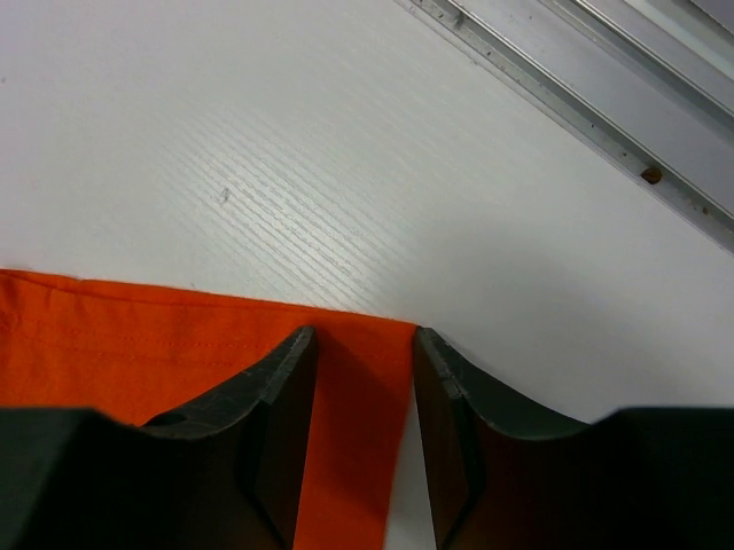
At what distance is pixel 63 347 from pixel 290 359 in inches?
4.03

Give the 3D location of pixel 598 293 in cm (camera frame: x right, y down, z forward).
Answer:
(7.8, 0.7, 14.9)

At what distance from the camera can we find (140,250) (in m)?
0.162

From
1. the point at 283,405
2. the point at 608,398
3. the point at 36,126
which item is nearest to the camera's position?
the point at 283,405

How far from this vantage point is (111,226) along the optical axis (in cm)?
16.4

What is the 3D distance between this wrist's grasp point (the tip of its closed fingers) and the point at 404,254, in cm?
3.1

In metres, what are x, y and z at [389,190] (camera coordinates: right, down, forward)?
(0.009, -0.028, 0.156)

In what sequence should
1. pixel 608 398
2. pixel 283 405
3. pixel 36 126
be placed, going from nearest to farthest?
pixel 283 405 → pixel 608 398 → pixel 36 126

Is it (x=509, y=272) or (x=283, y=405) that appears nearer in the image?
(x=283, y=405)

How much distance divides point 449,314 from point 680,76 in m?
0.113

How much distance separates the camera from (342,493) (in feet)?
0.498

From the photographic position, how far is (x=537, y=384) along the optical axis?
0.149 m

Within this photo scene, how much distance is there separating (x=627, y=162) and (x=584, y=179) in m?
0.022

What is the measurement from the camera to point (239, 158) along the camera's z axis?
0.528 ft

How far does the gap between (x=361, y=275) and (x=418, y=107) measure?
0.202 ft

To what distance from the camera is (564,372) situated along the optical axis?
149mm

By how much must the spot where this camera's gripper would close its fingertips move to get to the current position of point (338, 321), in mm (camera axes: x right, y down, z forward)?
(-8, -4, 5)

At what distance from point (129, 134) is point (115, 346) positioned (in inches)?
3.04

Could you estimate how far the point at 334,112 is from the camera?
15.9 centimetres

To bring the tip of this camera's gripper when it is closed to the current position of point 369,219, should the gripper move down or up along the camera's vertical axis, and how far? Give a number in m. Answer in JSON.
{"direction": "up", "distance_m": 0.039}

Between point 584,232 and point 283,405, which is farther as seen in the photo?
point 584,232

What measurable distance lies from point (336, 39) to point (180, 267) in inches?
3.87

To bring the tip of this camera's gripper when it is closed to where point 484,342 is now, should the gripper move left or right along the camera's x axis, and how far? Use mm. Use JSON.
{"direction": "right", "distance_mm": 41}

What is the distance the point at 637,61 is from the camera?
0.505 feet

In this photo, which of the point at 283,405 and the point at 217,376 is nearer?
the point at 283,405

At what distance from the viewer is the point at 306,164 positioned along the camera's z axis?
0.159 m

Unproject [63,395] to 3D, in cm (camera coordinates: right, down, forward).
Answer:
(-10.7, 4.4, 16.0)
